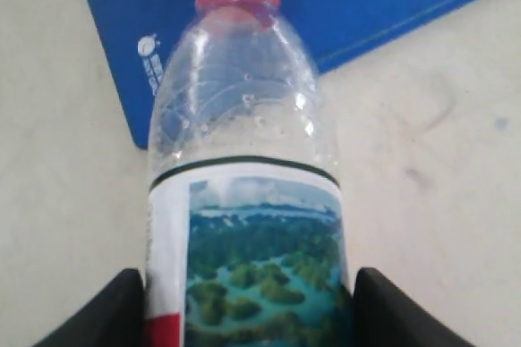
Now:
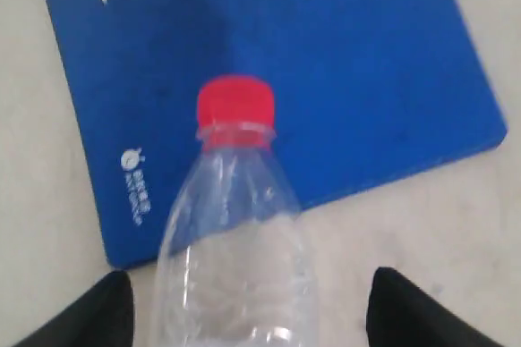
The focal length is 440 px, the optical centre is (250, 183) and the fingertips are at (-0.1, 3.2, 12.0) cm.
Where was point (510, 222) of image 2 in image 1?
out of view
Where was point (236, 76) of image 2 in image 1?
out of view
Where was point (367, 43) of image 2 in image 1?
out of view
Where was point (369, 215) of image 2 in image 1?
[411, 58]
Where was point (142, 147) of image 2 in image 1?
[157, 32]
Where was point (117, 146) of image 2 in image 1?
[134, 35]
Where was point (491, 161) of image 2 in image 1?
out of view
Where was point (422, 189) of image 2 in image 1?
[471, 22]
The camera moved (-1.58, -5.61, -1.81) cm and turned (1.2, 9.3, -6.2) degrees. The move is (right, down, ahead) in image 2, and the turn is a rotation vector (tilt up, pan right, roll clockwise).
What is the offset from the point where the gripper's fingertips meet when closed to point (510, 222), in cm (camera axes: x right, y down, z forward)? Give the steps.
In image 1: out of view, so can't triangulate
Depth by eye ≈ 19.5 cm
Right of the camera = (x - centre x) × depth / focal length = (510 - 250) × 19.5 / 440 = 11.5 cm
Down from the camera = (y - centre y) × depth / focal length = (222 - 183) × 19.5 / 440 = 1.7 cm
From the fingertips = (right, down, depth) - fingertips = (11.5, 1.7, 19.5) - (-0.1, 3.2, 12.0) = (11.6, -1.5, 7.5) cm
Between the fingers? no
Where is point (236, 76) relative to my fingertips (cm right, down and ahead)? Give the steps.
In image 1: out of view, so can't triangulate
Depth by eye ≈ 21.5 cm
Right of the camera = (x - centre x) × depth / focal length = (236 - 250) × 21.5 / 440 = -0.7 cm
Down from the camera = (y - centre y) × depth / focal length = (76 - 183) × 21.5 / 440 = -5.2 cm
From the fingertips = (right, down, depth) - fingertips = (-0.7, -5.2, 21.5) - (-0.1, 3.2, 12.0) = (-0.6, -8.4, 9.5) cm
Between the fingers? no
